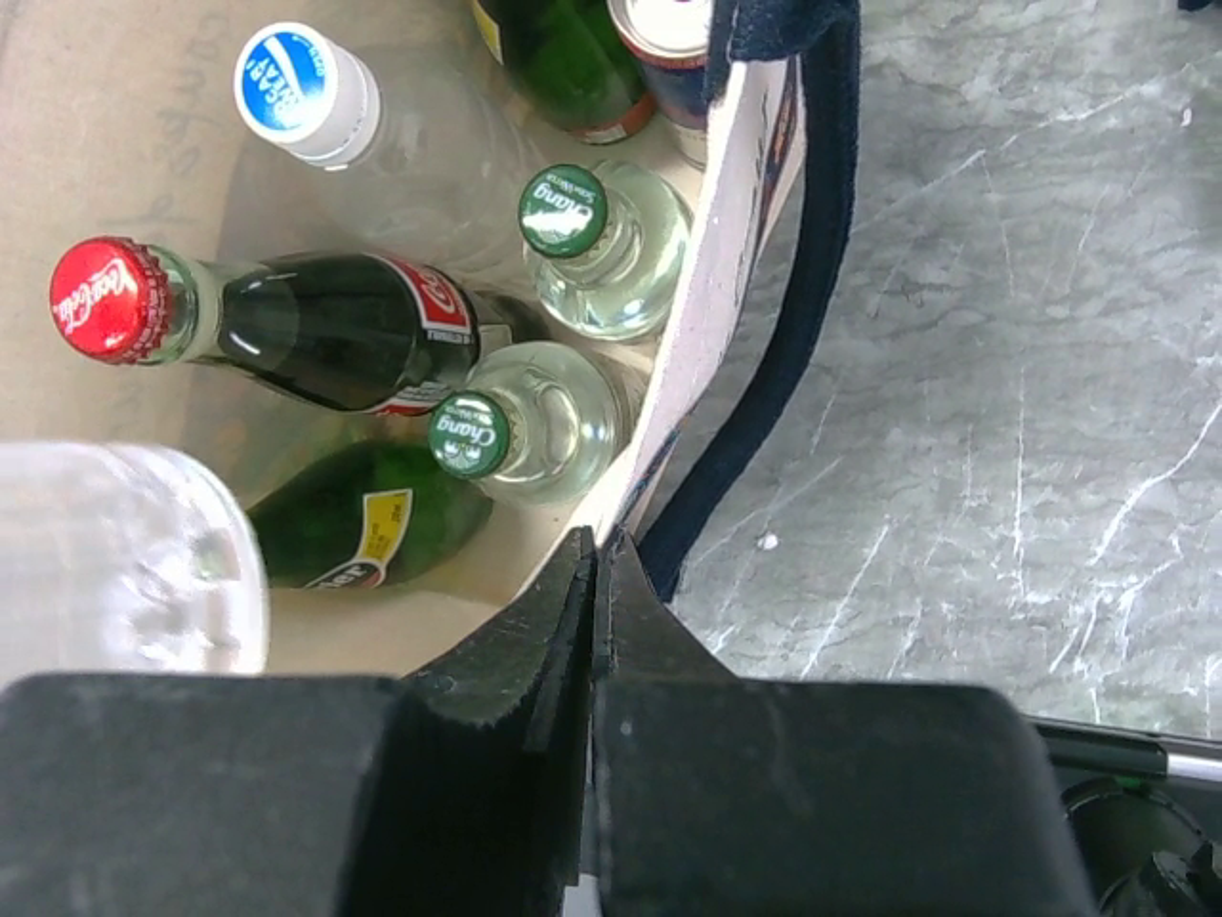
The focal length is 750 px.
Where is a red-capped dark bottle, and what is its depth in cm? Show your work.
Position in the image: (346, 333)
Opposite edges: (291, 394), (300, 255)
Apparent span = sqrt((300 - 291)^2 + (394 - 255)^2) = 139 px
True span: about 4.2 cm
Depth = focal length * true span / apparent span = 750 * 4.2 / 139 = 22.7 cm
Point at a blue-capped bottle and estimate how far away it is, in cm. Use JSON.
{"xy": [422, 167], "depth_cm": 22.8}
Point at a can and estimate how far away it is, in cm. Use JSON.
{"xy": [663, 33], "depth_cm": 24.4}
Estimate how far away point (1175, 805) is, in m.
0.335
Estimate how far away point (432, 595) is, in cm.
35.0
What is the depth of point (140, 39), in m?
0.195
